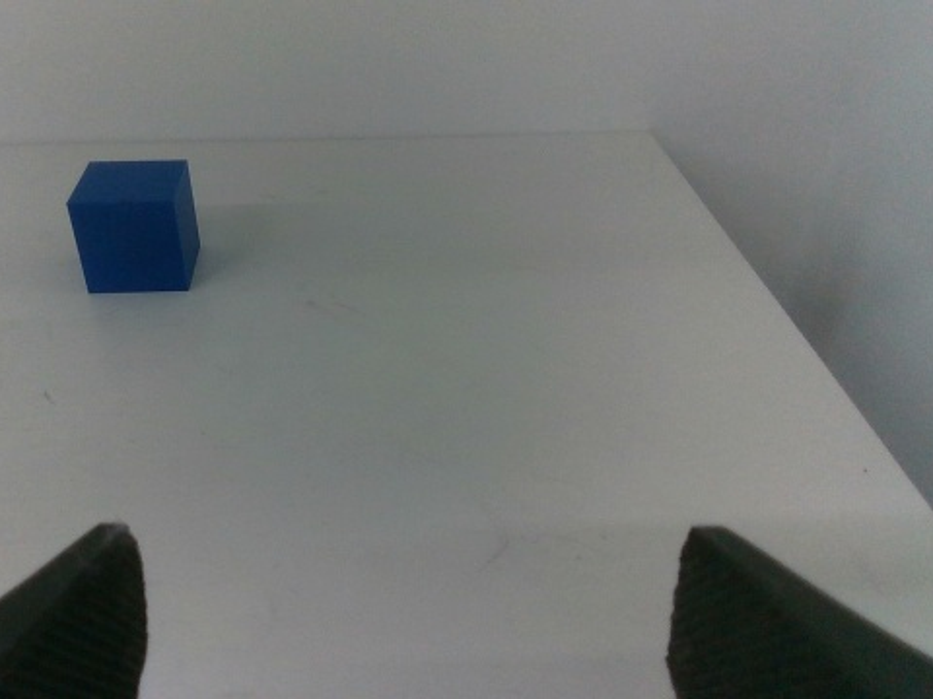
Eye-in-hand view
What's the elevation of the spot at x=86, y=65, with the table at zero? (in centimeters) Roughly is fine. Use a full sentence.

Relative to the table, the height of the spot at x=86, y=65 is 5cm.

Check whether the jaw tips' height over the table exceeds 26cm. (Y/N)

N

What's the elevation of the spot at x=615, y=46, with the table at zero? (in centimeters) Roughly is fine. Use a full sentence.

Measured up from the table, the spot at x=615, y=46 is at 6cm.

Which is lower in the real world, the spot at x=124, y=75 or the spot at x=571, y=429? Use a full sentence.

The one that's lower is the spot at x=571, y=429.

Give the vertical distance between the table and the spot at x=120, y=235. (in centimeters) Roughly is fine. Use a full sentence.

Relative to the table, the height of the spot at x=120, y=235 is 4cm.

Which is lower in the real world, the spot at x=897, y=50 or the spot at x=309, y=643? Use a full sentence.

The one that's lower is the spot at x=309, y=643.

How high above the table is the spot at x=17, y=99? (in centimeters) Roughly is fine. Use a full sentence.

Measured up from the table, the spot at x=17, y=99 is at 3cm.

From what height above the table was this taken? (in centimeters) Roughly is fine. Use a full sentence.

The camera is 24cm above the table.

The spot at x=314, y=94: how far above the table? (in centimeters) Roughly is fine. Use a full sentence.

The spot at x=314, y=94 is 3cm above the table.

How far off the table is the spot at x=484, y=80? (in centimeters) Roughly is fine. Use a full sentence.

Relative to the table, the height of the spot at x=484, y=80 is 4cm.

